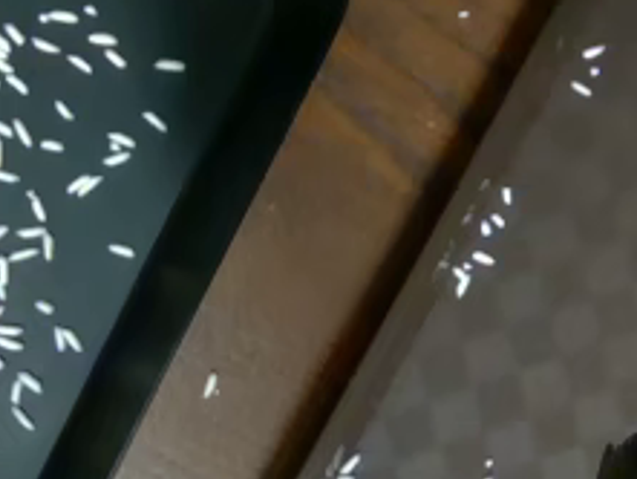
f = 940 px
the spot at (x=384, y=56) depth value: 236 mm
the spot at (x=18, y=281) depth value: 221 mm
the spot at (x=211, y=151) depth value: 226 mm
